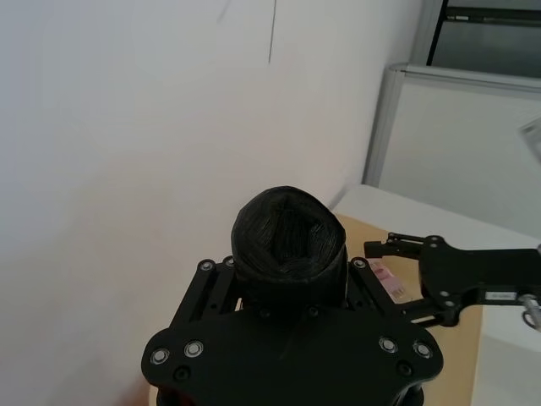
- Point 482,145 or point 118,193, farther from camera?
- Looks like point 482,145.
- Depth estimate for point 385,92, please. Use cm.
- It's about 66.7 cm away.
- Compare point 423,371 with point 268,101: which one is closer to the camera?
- Point 423,371, it seems.
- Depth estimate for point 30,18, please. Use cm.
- Point 30,18 sits about 14.1 cm away.
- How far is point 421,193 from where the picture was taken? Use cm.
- Point 421,193 sits about 73.6 cm away.
